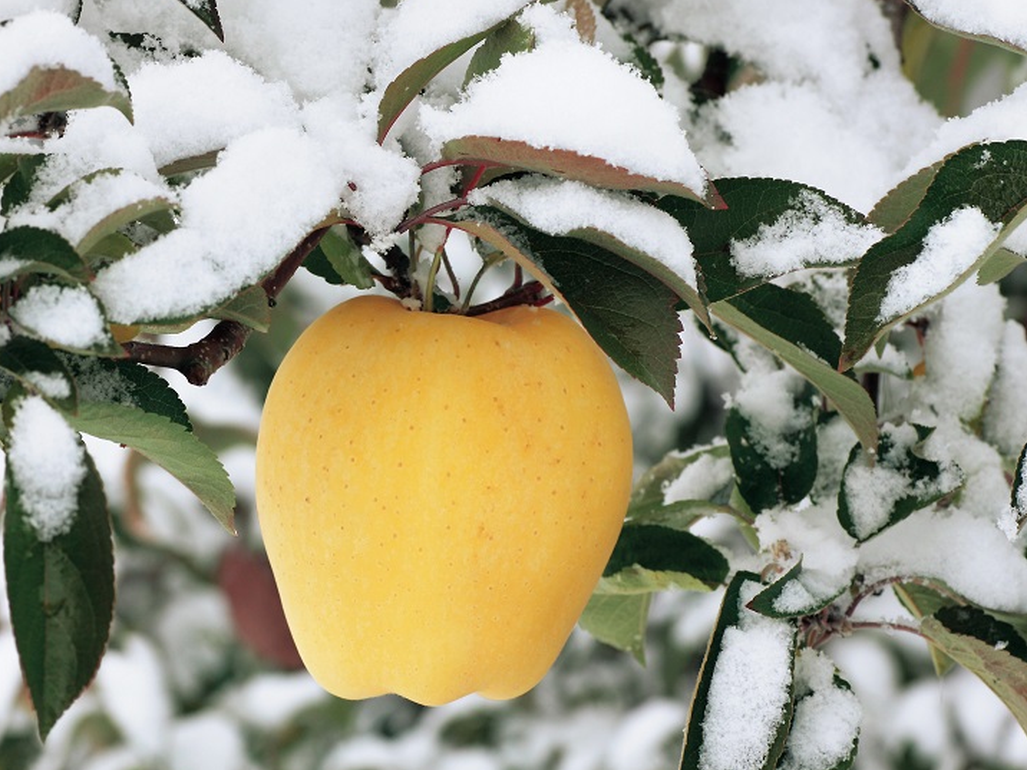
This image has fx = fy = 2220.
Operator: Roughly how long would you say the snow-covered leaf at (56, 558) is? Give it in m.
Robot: 0.066 meters
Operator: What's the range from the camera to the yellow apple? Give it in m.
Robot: 0.495 meters
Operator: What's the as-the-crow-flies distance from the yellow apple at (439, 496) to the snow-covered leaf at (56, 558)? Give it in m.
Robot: 0.101 meters
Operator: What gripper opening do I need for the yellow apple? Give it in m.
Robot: 0.085 meters
